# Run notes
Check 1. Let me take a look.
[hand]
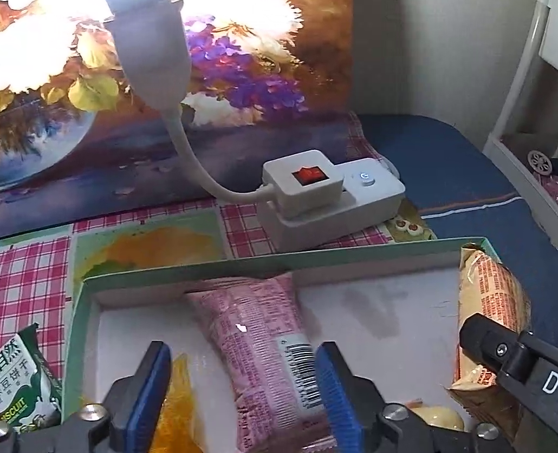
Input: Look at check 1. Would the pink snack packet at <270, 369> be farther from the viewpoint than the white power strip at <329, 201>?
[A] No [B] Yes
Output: [A]
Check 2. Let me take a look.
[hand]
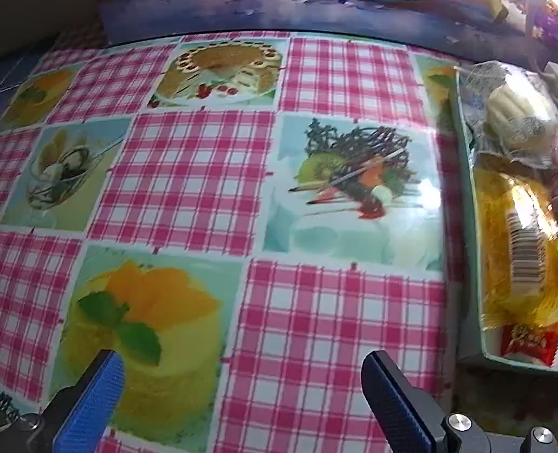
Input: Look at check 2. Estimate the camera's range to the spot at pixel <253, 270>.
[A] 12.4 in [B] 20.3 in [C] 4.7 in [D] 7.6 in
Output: [D]
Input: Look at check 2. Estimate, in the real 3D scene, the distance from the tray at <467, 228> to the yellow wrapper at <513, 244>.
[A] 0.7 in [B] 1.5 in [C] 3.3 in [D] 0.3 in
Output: [B]
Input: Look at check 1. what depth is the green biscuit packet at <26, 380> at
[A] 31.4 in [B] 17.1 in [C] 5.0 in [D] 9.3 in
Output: [C]
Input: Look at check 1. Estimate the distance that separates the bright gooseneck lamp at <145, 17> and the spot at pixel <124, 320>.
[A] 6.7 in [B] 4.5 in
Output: [A]
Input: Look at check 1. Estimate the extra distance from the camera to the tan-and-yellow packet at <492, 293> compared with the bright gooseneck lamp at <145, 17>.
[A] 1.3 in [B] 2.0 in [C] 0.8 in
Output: [A]
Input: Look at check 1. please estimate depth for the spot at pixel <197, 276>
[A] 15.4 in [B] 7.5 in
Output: [B]
